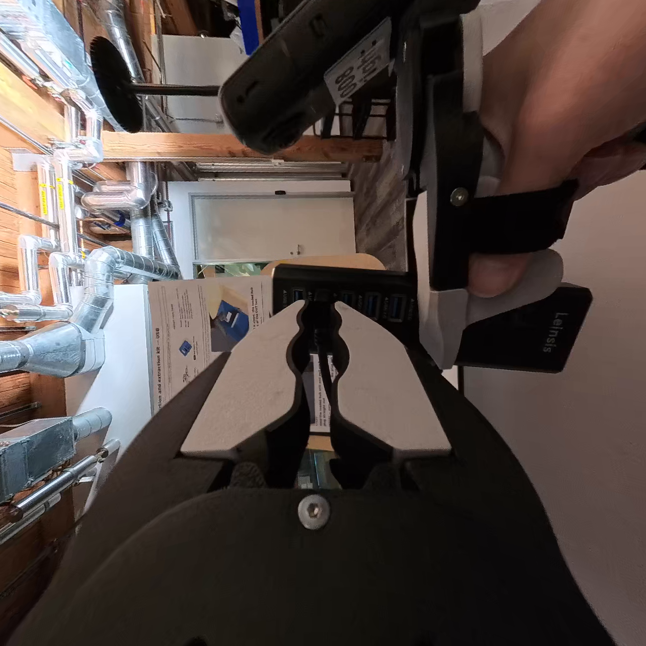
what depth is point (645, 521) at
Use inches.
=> Roughly 8.6 in
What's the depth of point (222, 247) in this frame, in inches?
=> Roughly 156.9 in
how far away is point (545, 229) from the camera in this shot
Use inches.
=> Roughly 3.9 in
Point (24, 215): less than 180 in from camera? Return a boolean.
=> True
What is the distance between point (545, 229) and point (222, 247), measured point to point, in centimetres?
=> Roughly 432.1 cm
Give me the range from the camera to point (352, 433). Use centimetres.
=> Roughly 6.8 cm
